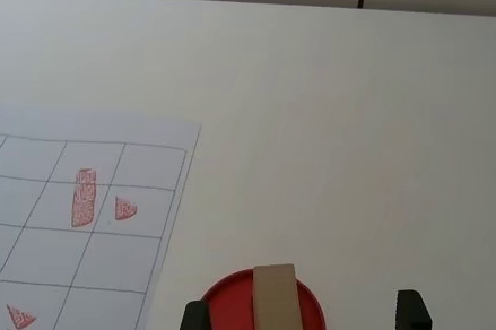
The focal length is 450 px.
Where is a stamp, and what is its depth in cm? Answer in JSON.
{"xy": [275, 327], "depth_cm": 18.8}
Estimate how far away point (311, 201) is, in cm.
27.8
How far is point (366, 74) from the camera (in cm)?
34.6
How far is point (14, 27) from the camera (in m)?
0.352
